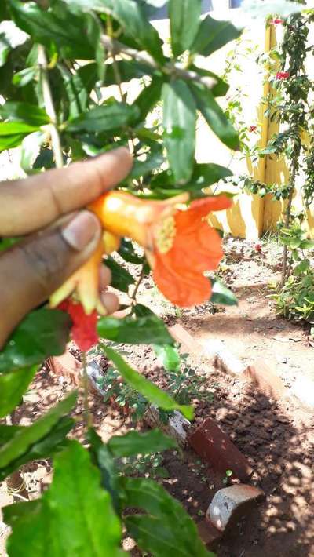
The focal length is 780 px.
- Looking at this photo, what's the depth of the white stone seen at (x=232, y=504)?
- Measured from the camera, the white stone seen at (x=232, y=504) is 1.73 meters away.
